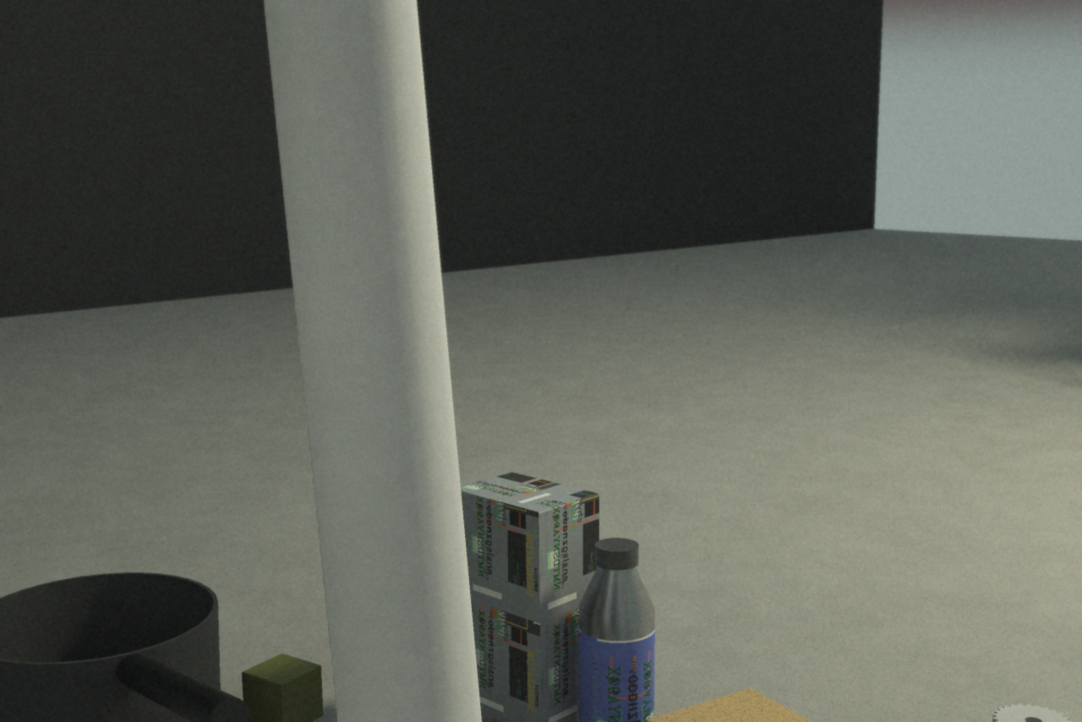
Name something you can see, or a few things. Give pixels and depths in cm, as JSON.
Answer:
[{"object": "box", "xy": [528, 593], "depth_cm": 86.8}]

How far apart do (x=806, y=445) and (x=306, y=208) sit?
1.365 m

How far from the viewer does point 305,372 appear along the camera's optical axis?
1.499ft

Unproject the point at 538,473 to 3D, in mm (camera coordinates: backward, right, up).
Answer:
(-1596, -3, -142)

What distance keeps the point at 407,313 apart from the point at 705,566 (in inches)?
33.78

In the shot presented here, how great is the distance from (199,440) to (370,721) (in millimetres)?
1385

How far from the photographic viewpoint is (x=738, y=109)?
4.781 metres

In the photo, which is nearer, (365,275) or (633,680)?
(365,275)

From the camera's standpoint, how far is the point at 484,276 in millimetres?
3809

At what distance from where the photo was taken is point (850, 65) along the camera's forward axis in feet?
17.203

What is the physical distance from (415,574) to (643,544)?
0.885 metres

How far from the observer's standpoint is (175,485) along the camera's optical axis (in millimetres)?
1552

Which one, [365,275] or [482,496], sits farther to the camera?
[482,496]

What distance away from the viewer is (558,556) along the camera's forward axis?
2.854 ft

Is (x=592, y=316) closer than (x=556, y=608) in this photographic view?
No

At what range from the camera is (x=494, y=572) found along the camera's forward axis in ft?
2.918

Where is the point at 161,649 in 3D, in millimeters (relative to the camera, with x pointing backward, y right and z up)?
(-827, -248, -189)

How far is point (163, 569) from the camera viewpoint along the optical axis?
125.2cm
